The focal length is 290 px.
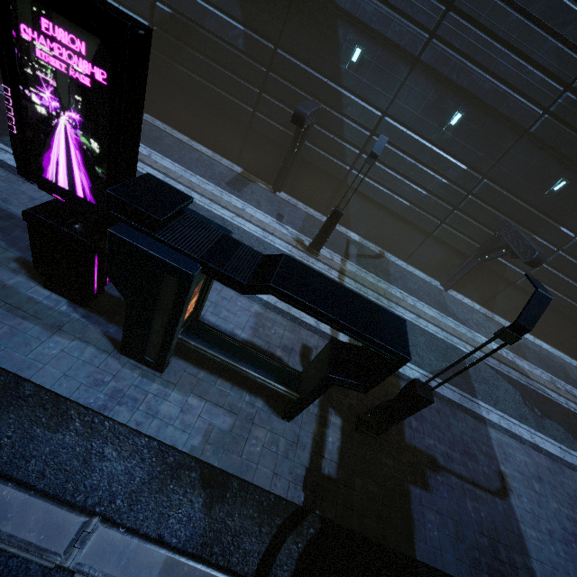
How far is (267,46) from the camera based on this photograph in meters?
13.5

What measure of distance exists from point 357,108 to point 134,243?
13662mm

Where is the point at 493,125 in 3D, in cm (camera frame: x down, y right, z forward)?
(-758, 956, 1345)

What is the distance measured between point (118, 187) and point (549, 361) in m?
23.5

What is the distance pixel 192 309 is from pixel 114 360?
2.06 metres

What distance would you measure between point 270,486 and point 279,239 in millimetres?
9842

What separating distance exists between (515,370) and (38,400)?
19149 millimetres

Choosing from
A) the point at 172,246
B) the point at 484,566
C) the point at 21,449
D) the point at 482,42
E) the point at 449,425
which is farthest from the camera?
the point at 482,42

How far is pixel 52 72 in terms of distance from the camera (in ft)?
14.1

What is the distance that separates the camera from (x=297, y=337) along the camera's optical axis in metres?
9.71

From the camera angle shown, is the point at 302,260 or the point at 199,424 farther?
the point at 302,260

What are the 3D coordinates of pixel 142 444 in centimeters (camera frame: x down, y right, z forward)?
(328, -306, 605)

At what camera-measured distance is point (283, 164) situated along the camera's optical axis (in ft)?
52.9

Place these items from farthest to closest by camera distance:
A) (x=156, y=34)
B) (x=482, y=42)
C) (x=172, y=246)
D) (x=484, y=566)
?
(x=156, y=34) → (x=482, y=42) → (x=484, y=566) → (x=172, y=246)

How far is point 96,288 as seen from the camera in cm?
693

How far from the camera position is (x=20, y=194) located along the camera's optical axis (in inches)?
345

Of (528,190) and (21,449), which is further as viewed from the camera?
(528,190)

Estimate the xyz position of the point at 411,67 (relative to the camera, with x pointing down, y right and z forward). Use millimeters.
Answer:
(-9908, 5509, 12914)

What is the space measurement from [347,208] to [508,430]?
1295 centimetres

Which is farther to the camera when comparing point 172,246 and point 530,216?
point 530,216

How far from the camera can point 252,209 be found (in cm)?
1436

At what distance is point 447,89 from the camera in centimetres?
1308

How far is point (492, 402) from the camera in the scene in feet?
39.6
